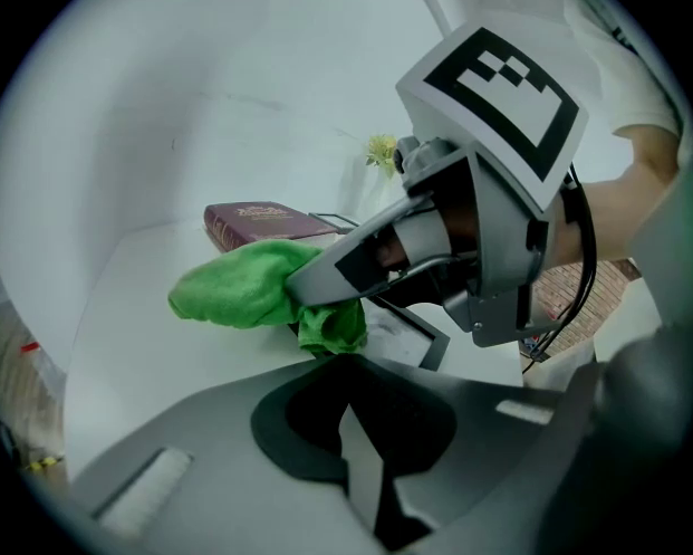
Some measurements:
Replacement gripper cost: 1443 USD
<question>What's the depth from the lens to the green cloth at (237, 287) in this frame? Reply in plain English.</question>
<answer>Roughly 4.3 inches.</answer>
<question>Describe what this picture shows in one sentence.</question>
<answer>A hand-held gripper holds a green cloth above a white table with a dark red book and a dark-framed item on it, with yellow flowers behind.</answer>
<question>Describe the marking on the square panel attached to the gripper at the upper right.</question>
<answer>A black and white fiducial-style pattern</answer>
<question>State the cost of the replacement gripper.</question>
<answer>1443 USD</answer>
